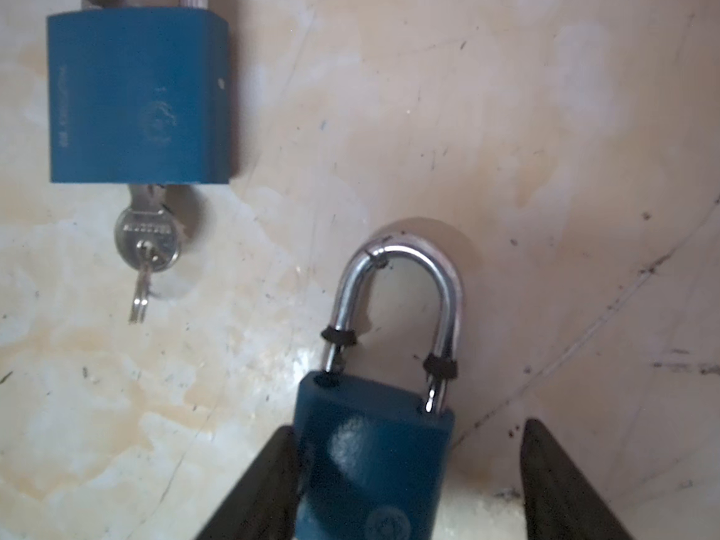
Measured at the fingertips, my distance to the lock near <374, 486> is 0.8 centimeters.
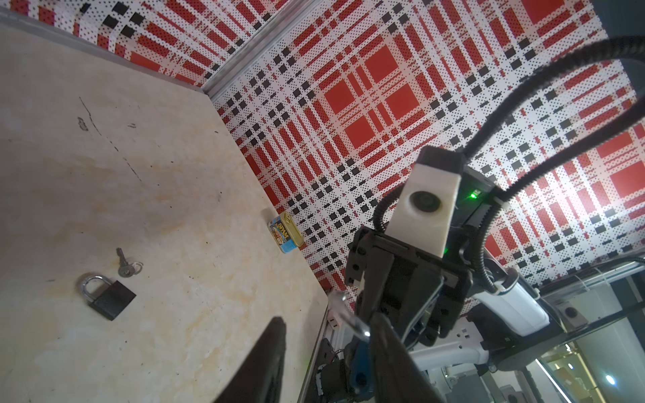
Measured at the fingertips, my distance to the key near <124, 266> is 32.8 centimeters.
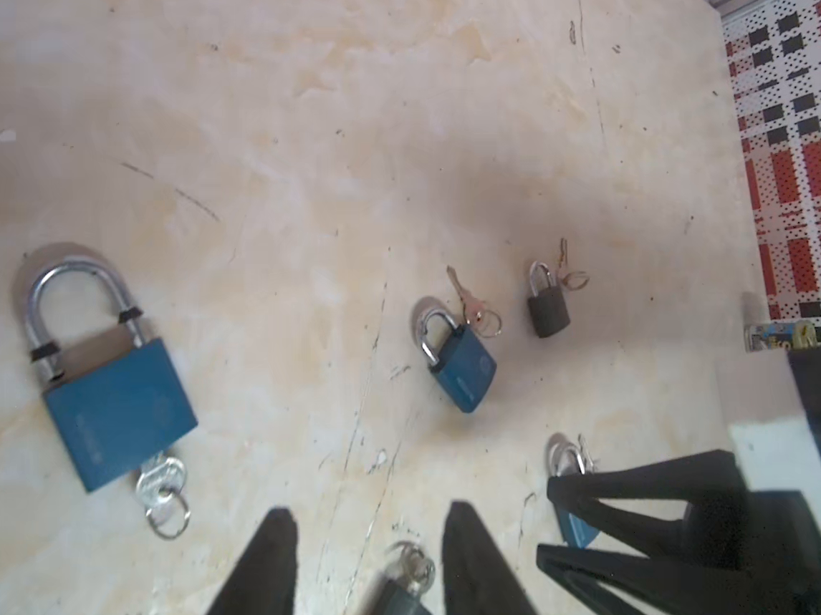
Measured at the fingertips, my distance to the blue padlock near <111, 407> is 13.3 centimeters.
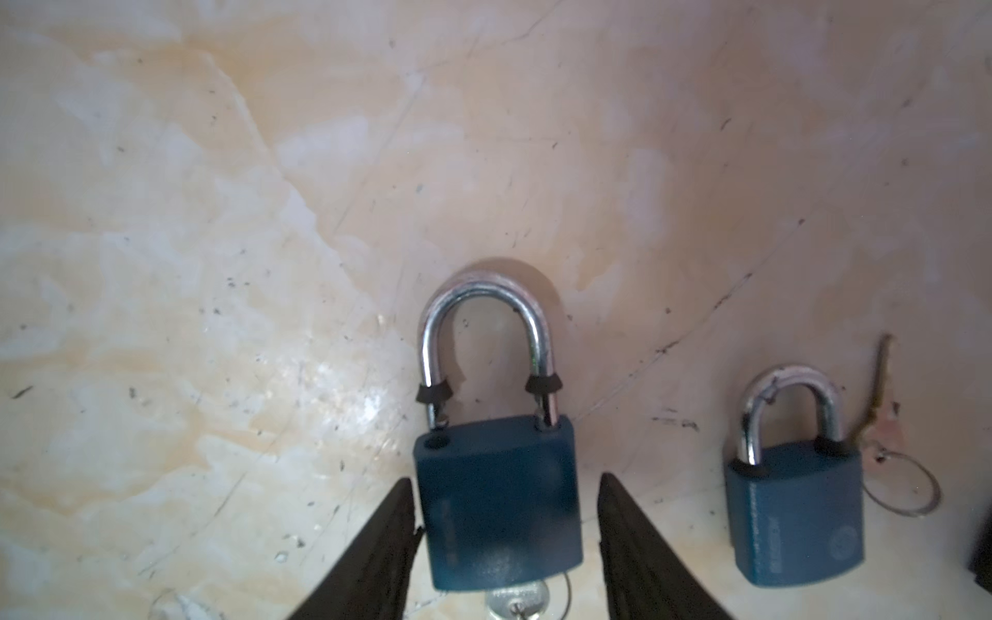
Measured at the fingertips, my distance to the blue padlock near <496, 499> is 0.3 centimeters.
